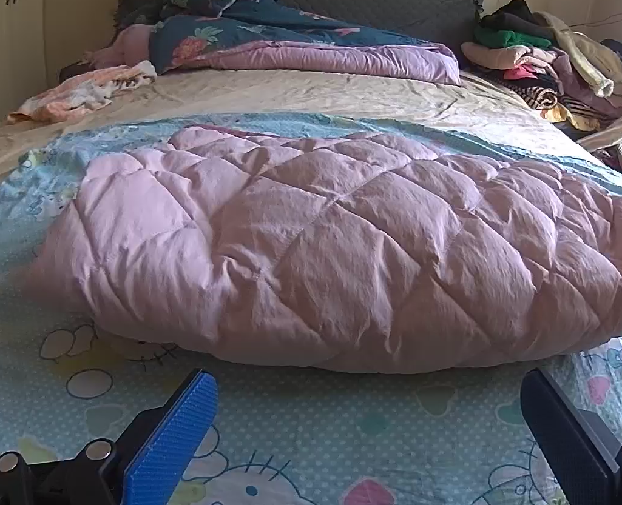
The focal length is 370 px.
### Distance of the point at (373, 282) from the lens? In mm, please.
Around 206 millimeters.

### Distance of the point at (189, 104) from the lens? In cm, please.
Around 83.2 centimeters.

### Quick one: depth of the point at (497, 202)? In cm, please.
Around 26.3 centimeters.

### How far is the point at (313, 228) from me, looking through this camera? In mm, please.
Around 224 millimeters.

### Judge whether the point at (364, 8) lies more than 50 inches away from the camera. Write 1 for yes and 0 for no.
1

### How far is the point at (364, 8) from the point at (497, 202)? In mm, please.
Around 2000 millimeters.

